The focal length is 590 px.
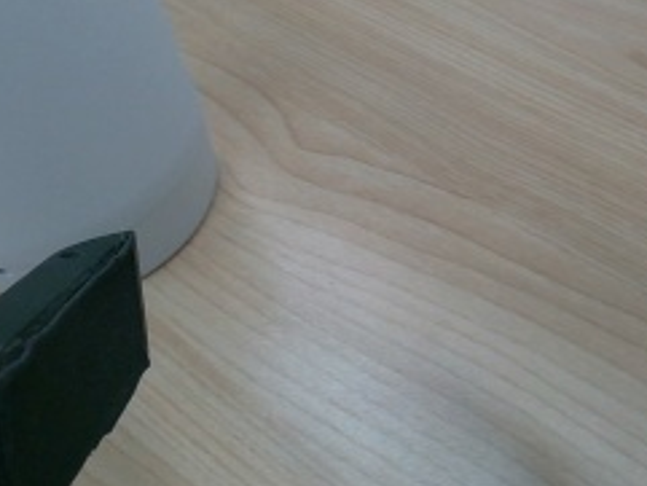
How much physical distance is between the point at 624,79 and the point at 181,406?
0.18 metres

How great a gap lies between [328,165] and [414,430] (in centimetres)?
8.9

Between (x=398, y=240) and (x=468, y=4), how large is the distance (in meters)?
0.12

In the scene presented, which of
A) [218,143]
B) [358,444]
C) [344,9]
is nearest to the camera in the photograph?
[358,444]

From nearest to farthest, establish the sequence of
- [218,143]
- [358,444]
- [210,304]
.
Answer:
[358,444] → [210,304] → [218,143]

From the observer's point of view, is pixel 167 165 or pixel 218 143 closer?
pixel 167 165

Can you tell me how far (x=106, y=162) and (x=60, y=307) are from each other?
7.5 centimetres

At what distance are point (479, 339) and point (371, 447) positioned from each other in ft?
0.13

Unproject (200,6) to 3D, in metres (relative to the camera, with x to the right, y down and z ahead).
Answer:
(-0.052, -0.101, 0.246)

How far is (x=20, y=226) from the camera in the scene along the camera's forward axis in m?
0.14

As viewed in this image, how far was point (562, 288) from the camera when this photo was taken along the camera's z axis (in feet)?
0.52

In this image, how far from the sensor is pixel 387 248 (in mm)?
172

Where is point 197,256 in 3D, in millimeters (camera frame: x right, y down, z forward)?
(-37, 4, 177)

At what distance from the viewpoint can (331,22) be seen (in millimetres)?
232

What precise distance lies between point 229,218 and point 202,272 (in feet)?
0.07

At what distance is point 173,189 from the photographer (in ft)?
0.53

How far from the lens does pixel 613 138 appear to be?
18.5 centimetres

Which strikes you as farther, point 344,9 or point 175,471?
point 344,9

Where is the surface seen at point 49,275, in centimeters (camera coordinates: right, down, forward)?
(-3.7, 0.4, 8.0)

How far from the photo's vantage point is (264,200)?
0.19m

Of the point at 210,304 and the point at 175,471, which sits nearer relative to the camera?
the point at 175,471

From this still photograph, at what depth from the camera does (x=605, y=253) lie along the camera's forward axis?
163 millimetres

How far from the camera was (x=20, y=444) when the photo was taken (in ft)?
0.21
